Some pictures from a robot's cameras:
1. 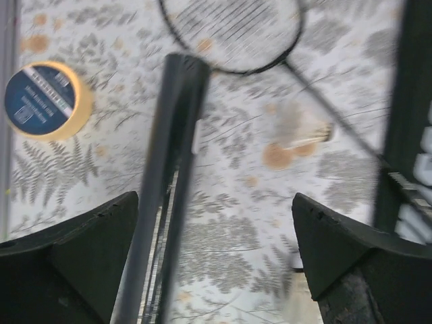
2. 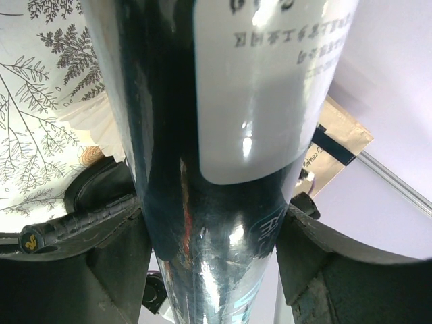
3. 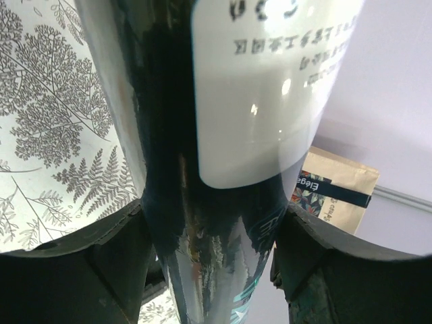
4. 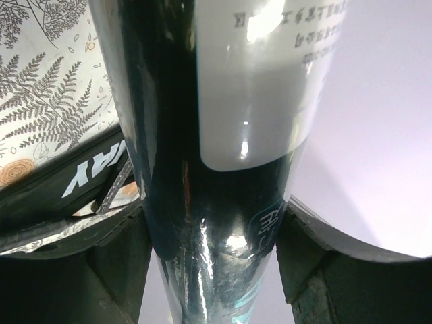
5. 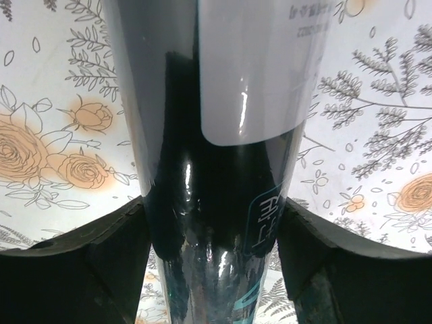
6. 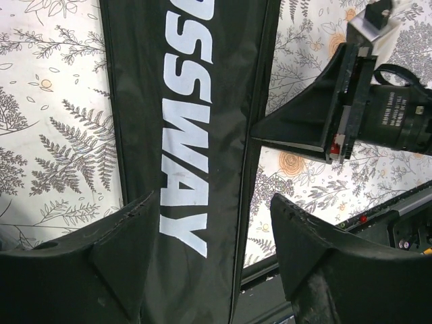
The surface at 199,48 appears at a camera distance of 0.270 metres.
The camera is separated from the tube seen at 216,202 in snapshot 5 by 0.090 metres.
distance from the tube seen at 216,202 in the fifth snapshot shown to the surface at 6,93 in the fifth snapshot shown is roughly 0.122 metres
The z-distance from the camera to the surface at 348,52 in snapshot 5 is 0.131 metres.
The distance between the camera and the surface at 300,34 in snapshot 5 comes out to 0.070 metres.
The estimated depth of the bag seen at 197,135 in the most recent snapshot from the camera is 0.269 metres.
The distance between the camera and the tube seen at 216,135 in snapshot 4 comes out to 0.068 metres.
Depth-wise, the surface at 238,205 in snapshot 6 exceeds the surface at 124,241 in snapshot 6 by 0.188 metres.
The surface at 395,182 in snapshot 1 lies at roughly 0.356 metres from the camera.
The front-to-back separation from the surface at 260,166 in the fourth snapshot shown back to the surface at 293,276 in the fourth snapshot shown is 0.025 metres.
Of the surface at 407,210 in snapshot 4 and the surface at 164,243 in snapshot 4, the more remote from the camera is the surface at 407,210 in snapshot 4.
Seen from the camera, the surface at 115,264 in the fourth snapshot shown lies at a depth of 0.085 metres.
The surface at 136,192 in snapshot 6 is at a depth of 0.250 metres.
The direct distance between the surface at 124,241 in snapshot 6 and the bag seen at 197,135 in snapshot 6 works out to 0.185 metres.
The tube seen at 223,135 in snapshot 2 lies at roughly 0.065 metres from the camera.
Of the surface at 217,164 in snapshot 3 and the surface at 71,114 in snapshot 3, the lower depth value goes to the surface at 217,164 in snapshot 3.
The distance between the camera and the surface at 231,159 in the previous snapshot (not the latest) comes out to 0.082 metres.
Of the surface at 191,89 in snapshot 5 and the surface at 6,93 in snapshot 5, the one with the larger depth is the surface at 6,93 in snapshot 5.
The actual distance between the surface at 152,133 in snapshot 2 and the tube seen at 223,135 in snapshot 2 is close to 0.019 metres.
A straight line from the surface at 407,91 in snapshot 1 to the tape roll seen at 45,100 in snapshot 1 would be 0.502 metres long.
